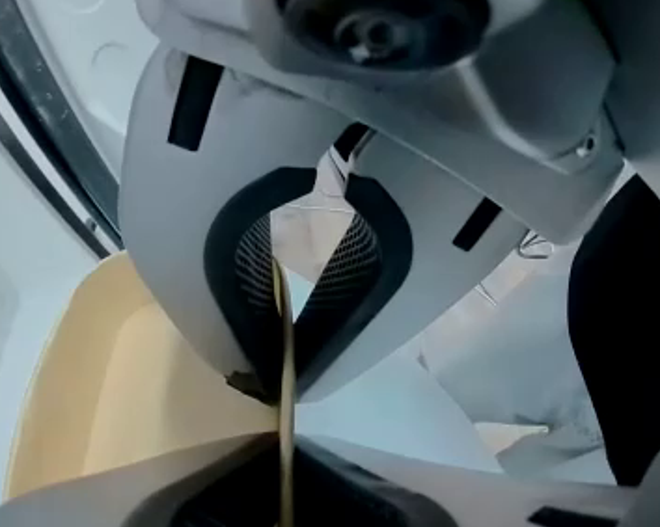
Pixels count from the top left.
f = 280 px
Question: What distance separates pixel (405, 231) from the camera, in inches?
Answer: Its depth is about 3.1 in.

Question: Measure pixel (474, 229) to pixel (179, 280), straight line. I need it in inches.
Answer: About 3.5 in.

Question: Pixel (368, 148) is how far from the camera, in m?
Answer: Roughly 0.066 m from the viewpoint.

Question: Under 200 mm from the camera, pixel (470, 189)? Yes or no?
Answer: Yes

